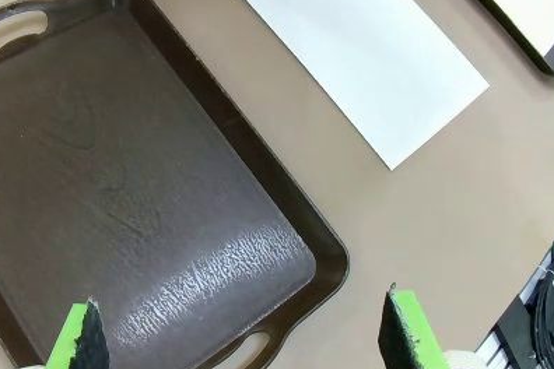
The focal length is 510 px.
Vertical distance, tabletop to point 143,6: 21 mm
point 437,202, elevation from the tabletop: 0 mm
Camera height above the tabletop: 437 mm
